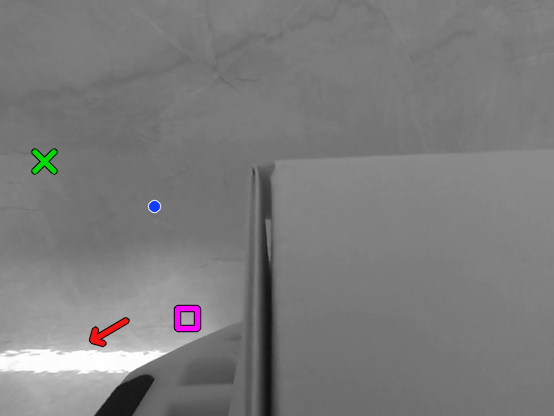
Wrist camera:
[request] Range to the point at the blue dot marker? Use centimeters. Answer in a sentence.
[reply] That's 11.2 centimeters.
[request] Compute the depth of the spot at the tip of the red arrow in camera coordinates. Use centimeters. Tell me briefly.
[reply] 11.2 centimeters from the camera.
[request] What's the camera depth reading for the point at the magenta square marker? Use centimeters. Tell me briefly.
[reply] 12.4 centimeters from the camera.
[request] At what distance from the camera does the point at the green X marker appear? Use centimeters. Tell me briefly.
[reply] Depth: 9.7 centimeters.
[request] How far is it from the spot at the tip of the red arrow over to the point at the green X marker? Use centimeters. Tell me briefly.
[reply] Estimated: 6.0 centimeters.
